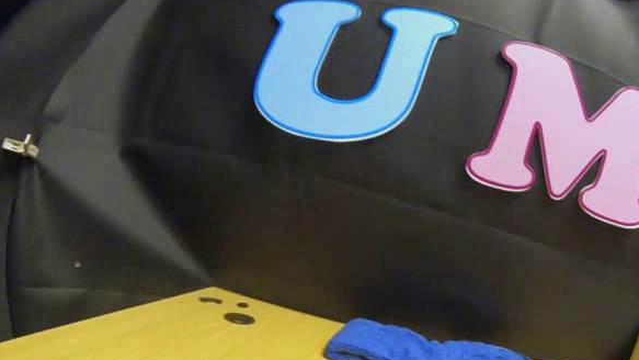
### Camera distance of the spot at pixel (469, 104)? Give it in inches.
23.1 inches

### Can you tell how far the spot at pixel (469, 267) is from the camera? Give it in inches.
22.2 inches

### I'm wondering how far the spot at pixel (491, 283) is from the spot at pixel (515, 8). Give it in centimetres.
65.0 centimetres

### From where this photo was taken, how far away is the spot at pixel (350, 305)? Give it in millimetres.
627 millimetres

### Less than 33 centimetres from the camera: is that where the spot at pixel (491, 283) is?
no

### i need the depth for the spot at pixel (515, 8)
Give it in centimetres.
58.5 centimetres

